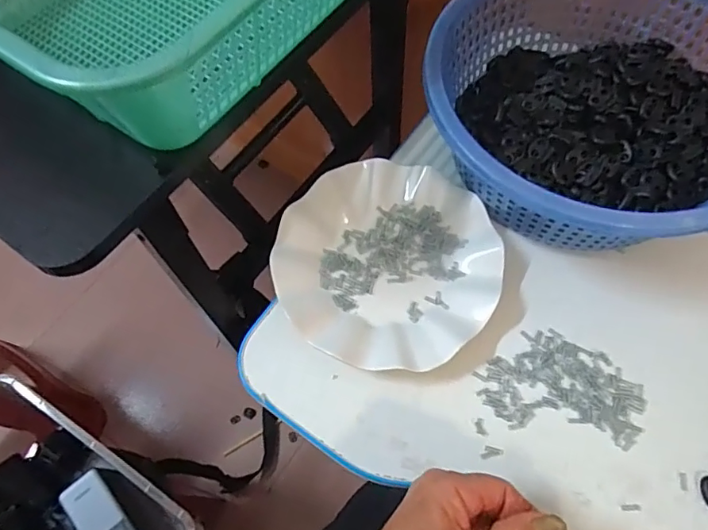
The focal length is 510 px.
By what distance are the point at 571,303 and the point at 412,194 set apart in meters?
0.160

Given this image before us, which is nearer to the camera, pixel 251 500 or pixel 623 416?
pixel 623 416

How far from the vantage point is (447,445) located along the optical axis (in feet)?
1.221

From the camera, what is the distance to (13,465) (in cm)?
63.5

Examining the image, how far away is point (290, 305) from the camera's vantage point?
0.407 meters

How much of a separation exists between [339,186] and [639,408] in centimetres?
29.2

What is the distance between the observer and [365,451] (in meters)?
0.376

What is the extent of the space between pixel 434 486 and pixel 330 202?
9.77 inches

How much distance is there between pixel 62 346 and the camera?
114.9cm

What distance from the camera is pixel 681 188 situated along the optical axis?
1.288 ft

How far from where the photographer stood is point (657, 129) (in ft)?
1.336

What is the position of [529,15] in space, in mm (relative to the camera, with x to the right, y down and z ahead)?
(165, -236, 485)

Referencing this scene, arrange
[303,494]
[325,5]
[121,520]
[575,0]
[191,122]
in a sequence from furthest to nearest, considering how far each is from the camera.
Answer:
[303,494], [121,520], [575,0], [325,5], [191,122]

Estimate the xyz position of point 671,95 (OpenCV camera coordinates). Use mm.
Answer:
(261, -139, 422)

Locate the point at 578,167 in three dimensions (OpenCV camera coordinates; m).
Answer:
(0.176, -0.077, 0.402)

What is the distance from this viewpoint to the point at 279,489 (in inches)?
38.08

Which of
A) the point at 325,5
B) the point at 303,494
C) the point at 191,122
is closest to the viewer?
the point at 191,122

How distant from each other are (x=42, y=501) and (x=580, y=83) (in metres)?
0.754

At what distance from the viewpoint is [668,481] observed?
0.356m

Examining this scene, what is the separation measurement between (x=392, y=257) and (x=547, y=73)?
0.728 feet

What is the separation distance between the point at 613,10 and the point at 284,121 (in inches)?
13.54

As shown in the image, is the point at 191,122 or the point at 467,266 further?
the point at 467,266

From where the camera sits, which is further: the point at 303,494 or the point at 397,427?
the point at 303,494
